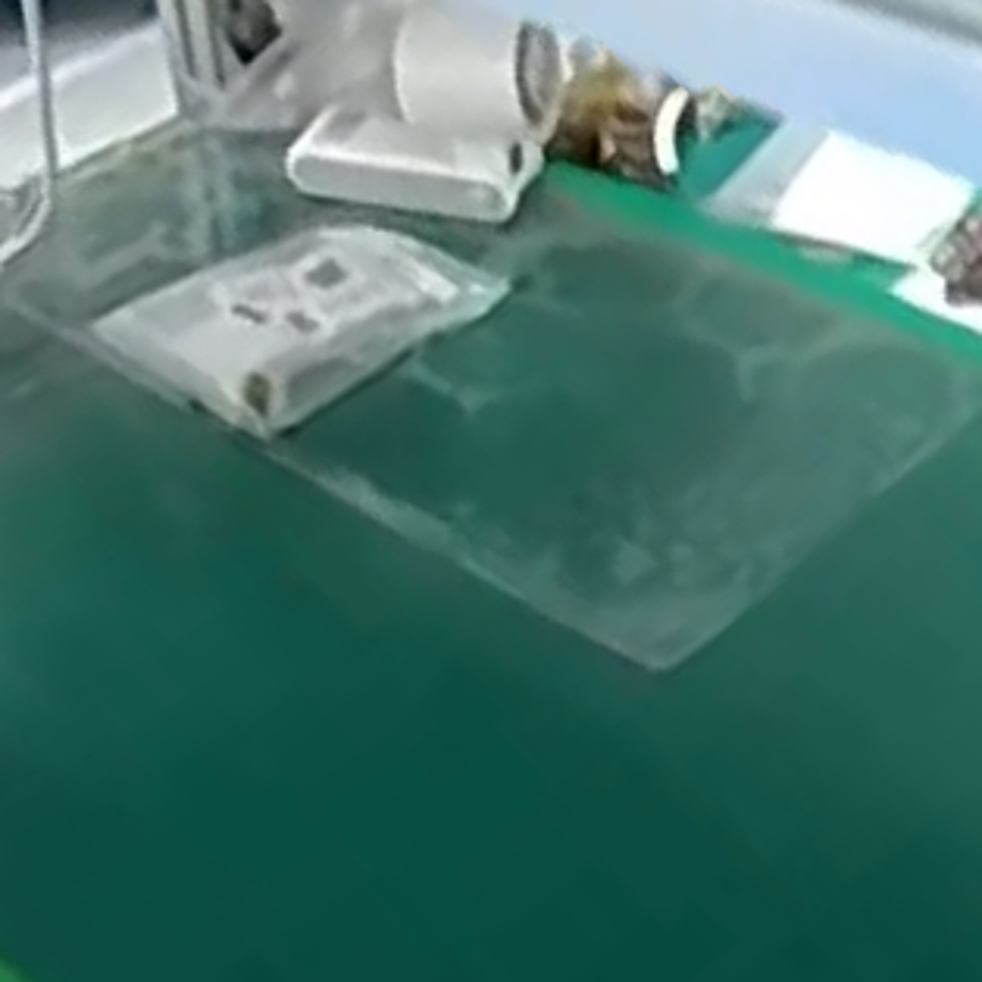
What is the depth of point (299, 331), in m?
0.751
